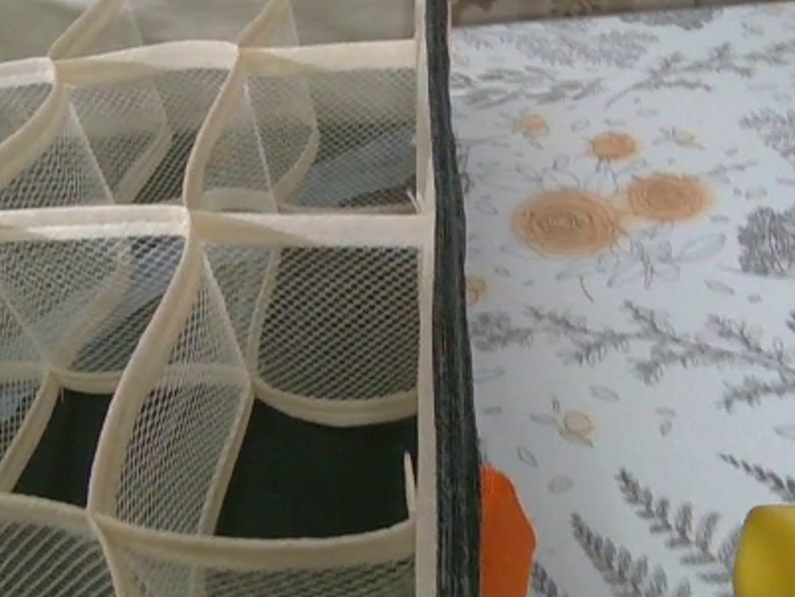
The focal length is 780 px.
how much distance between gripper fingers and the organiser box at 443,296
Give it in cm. roughly 5.8 cm
